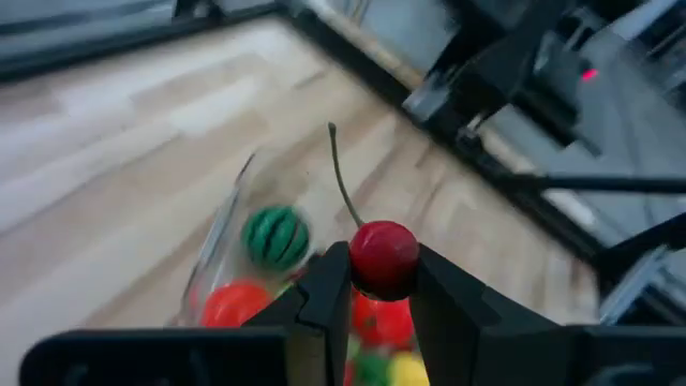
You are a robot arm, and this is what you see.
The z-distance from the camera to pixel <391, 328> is 0.305m.
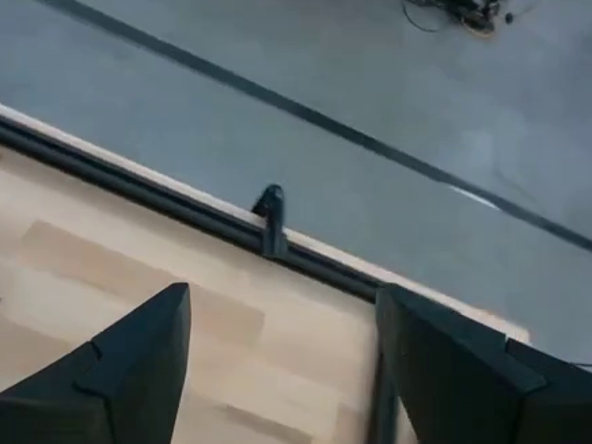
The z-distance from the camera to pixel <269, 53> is 1.918m.
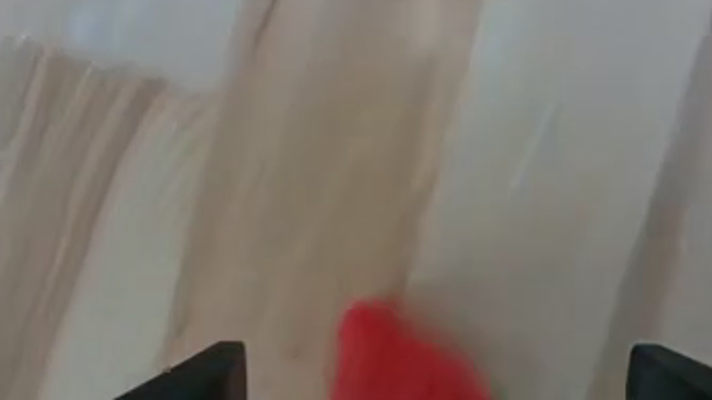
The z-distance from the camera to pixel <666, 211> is 0.135m.
